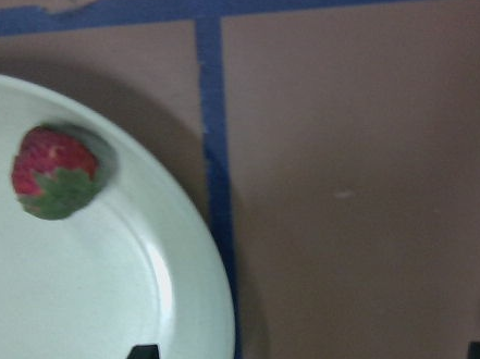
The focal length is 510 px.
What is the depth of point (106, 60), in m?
0.189
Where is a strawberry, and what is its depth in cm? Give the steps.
Location: (54, 168)
Edge pixels: (35, 216), (75, 137)
Span in the image = sqrt((75 - 35)**2 + (216 - 137)**2) = 89 px
Real span ~ 3.2 cm
Distance from the camera = focal length * real span / span in the image = 510 * 3.2 / 89 = 18.3 cm
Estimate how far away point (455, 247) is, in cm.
20.0
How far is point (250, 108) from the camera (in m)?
0.190
